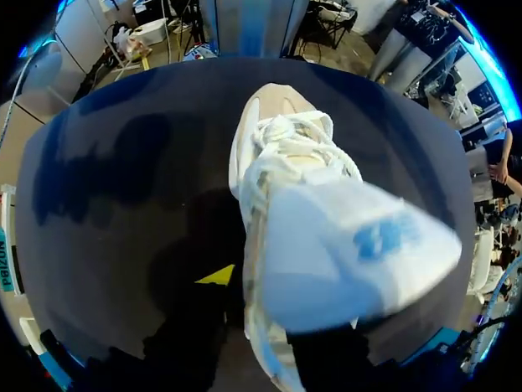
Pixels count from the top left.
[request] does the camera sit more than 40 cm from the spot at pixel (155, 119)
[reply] No
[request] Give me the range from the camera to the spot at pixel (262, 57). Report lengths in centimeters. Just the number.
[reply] 22.9
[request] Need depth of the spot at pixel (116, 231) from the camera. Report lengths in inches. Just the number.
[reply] 6.6
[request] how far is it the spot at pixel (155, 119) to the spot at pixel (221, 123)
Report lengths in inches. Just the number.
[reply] 3.8
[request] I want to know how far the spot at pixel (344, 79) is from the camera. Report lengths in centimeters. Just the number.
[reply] 24.0
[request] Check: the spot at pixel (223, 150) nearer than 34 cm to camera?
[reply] Yes
